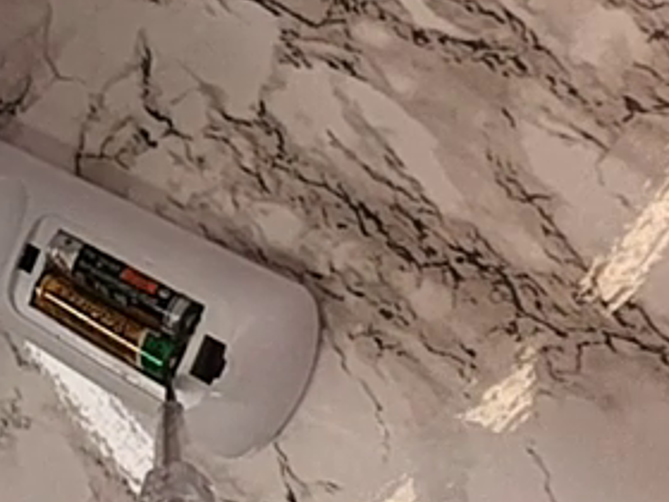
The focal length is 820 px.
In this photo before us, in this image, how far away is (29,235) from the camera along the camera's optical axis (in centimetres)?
19.9

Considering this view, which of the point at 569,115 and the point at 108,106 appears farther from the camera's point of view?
the point at 108,106

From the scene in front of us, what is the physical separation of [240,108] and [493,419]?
100 millimetres

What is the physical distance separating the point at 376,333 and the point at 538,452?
47 mm

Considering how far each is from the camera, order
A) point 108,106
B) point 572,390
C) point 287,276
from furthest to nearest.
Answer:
1. point 108,106
2. point 287,276
3. point 572,390

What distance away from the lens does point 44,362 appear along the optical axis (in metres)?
0.217

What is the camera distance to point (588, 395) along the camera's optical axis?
177mm

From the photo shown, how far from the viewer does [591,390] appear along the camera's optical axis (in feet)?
0.581

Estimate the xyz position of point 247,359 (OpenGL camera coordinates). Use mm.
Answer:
(-19, -25, -185)

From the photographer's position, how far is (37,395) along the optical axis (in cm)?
21.6

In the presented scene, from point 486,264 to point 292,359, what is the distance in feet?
0.162

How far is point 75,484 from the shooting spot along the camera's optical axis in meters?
0.210

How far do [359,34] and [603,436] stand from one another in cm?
11.2

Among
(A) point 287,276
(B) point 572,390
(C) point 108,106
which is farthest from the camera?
(C) point 108,106

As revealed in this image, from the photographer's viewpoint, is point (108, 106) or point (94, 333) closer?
point (94, 333)

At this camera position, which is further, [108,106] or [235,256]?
[108,106]

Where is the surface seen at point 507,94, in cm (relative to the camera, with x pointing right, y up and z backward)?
(4.2, 3.6, -19.0)

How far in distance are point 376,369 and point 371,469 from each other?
2.3 centimetres

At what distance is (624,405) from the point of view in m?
0.175

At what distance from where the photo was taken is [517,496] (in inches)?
7.04

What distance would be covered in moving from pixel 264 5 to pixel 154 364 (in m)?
0.097

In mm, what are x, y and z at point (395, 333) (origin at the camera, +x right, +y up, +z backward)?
(14, -19, -191)

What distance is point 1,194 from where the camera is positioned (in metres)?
0.204
